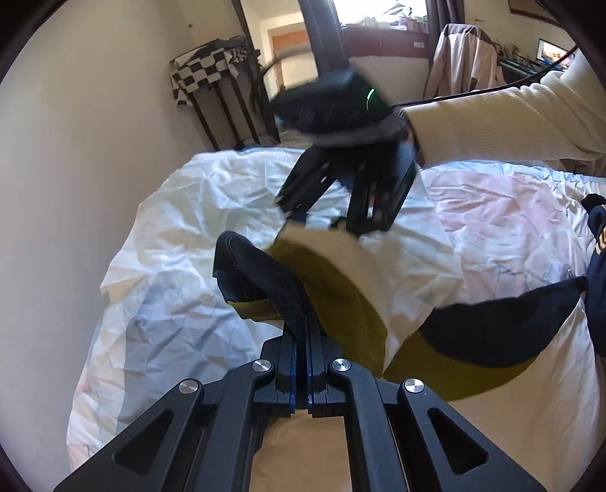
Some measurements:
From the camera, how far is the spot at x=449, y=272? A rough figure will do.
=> Approx. 10 inches.
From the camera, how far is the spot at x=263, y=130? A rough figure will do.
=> Approx. 54 inches.
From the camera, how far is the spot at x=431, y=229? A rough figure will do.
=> Approx. 12 inches.
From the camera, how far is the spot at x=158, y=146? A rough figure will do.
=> Approx. 32 inches.
